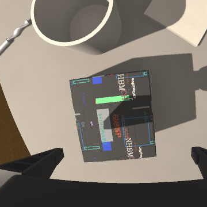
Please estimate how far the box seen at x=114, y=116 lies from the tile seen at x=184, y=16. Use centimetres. about 15.1 cm
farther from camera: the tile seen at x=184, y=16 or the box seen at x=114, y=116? the tile
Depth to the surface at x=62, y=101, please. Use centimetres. about 25.0 cm
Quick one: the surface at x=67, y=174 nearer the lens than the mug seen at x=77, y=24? no
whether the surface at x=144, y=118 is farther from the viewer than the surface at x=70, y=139 no
